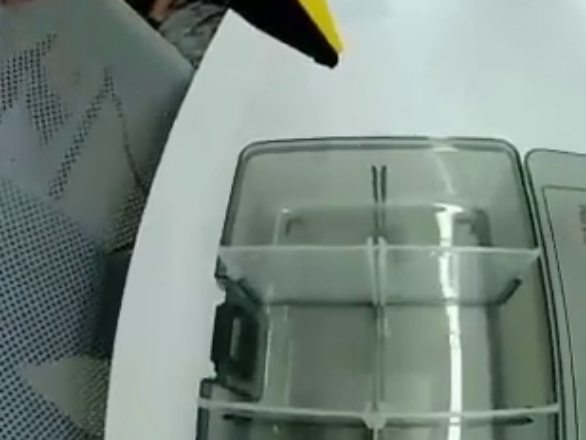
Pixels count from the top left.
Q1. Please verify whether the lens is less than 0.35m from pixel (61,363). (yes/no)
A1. Yes

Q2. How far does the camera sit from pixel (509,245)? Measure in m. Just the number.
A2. 0.151

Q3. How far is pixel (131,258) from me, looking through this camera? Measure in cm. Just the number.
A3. 23.8

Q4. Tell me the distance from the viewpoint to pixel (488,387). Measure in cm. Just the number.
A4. 14.0

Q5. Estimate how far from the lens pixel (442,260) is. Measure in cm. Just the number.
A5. 13.1

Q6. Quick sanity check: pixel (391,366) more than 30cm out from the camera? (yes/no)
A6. No

